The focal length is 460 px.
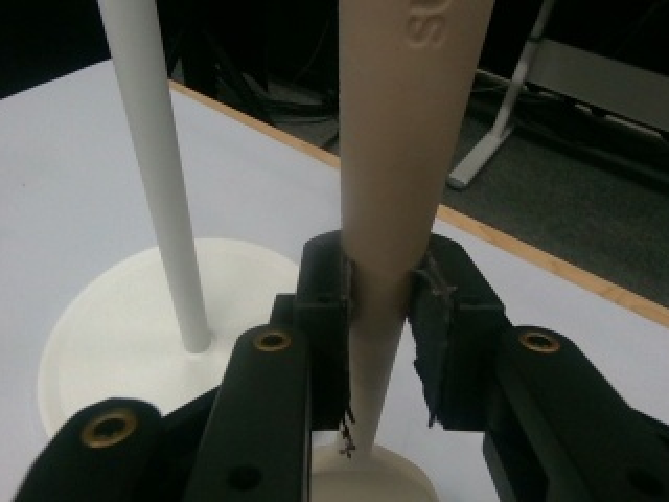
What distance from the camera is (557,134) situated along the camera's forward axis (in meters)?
1.737

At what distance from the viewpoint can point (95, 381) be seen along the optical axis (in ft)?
0.997

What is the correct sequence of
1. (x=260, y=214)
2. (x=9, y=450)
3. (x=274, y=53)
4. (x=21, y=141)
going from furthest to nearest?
(x=274, y=53)
(x=21, y=141)
(x=260, y=214)
(x=9, y=450)

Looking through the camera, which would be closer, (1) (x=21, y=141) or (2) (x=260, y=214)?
(2) (x=260, y=214)

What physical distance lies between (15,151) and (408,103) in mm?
540

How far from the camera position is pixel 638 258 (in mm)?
1327

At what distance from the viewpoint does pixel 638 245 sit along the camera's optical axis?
136.4 centimetres

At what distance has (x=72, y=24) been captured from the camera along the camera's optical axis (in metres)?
1.236

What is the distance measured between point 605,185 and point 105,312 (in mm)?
1668

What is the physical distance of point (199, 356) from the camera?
0.324 m

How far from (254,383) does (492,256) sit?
396mm

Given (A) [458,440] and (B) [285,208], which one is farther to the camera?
(B) [285,208]

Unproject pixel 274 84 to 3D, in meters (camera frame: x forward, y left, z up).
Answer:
(1.889, 0.248, 0.693)

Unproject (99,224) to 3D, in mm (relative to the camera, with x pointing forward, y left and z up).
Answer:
(415, 216, 24)

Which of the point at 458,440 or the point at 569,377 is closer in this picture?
the point at 569,377

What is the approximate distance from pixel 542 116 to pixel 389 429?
1.821m

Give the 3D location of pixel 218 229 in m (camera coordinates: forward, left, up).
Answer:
(0.425, 0.108, 0.021)

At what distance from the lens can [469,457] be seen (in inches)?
11.92

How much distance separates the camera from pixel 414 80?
6.2 cm

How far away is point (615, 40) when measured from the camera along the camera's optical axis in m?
1.497

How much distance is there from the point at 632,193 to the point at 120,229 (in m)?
1.666

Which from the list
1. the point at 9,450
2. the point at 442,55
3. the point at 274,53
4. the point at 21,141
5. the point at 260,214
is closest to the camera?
the point at 442,55

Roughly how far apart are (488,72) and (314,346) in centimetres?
211.3
